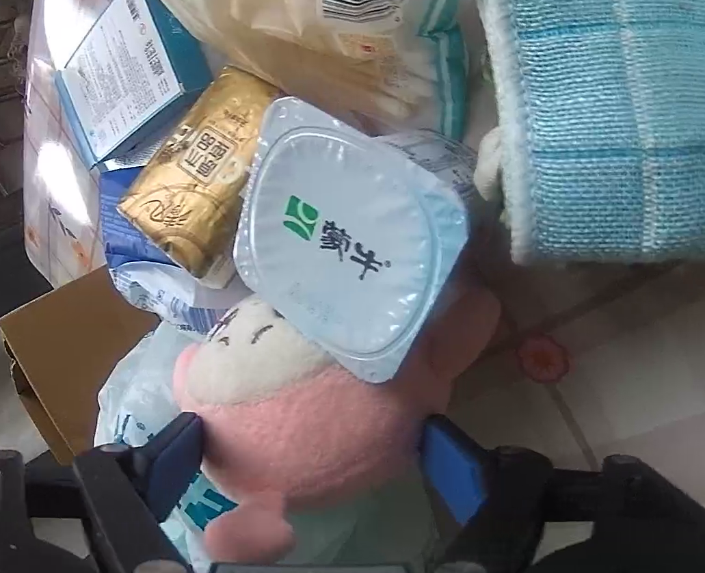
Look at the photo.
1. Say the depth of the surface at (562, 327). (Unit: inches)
approximately 5.8 inches
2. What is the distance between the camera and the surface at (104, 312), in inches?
approximately 13.3 inches
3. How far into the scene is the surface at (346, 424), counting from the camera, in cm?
approximately 11.2 centimetres
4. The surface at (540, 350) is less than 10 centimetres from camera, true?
no
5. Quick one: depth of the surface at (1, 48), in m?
approximately 1.214 metres
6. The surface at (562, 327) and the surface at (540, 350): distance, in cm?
approximately 1.3 centimetres
